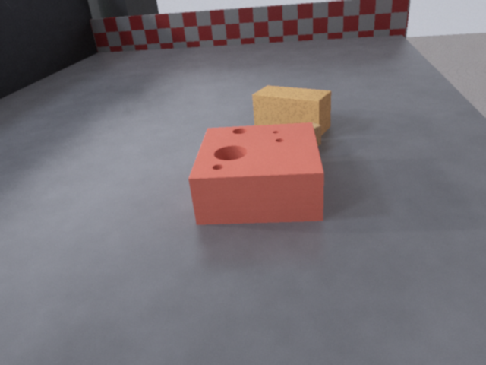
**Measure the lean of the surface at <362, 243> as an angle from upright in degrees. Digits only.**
90

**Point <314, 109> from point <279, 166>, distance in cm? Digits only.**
19

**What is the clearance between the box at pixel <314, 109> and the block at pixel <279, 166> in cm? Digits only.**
7

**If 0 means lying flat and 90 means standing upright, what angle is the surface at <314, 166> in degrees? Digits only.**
0

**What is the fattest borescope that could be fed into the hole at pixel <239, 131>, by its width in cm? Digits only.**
2

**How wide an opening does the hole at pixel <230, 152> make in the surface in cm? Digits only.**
4

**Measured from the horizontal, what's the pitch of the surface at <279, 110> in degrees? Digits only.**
90

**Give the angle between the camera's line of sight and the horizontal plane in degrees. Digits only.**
29

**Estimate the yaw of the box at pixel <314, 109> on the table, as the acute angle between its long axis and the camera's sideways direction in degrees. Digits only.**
31

